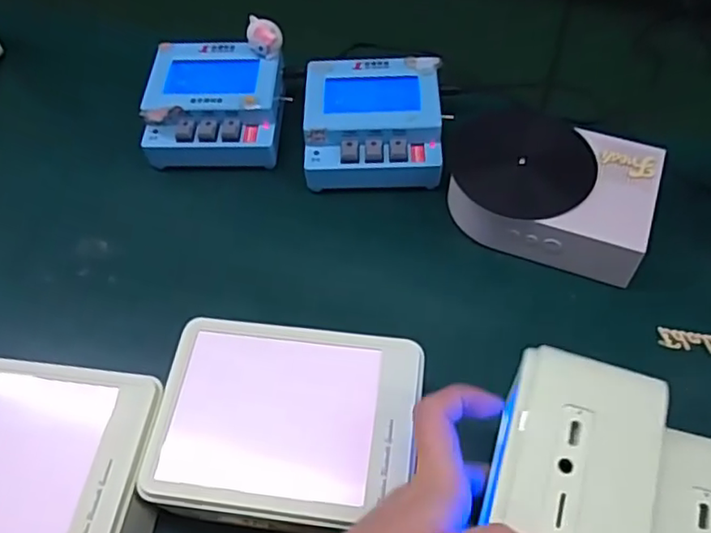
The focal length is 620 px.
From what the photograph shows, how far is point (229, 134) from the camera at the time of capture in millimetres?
469

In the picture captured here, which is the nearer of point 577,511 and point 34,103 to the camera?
point 577,511

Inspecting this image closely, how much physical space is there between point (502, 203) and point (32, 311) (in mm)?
331

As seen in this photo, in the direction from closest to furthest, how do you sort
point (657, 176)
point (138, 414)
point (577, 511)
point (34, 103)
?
point (577, 511)
point (138, 414)
point (657, 176)
point (34, 103)

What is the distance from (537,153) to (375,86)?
0.439 feet

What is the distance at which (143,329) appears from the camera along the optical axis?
422mm

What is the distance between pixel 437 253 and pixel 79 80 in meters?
0.388

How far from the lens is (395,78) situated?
47.2 centimetres

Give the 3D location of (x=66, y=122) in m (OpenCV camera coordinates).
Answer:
(-0.255, -0.127, 0.541)

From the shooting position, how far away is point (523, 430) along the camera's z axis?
0.765 ft

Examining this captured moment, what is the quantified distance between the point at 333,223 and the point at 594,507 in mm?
295

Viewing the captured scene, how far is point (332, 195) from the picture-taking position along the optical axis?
47.4cm

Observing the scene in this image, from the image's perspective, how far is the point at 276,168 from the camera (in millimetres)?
487

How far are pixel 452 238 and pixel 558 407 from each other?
22.9 centimetres

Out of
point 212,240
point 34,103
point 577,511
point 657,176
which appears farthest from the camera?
point 34,103

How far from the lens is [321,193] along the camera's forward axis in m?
0.474

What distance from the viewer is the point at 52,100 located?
0.560 meters

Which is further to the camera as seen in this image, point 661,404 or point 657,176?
point 657,176

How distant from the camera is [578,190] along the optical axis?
40.8 centimetres

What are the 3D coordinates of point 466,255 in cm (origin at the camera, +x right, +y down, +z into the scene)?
(8.1, -0.8, 44.7)

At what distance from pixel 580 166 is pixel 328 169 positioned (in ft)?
0.576

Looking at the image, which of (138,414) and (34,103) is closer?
(138,414)

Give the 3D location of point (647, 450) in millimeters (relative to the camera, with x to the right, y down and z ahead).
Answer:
(106, 67, 224)
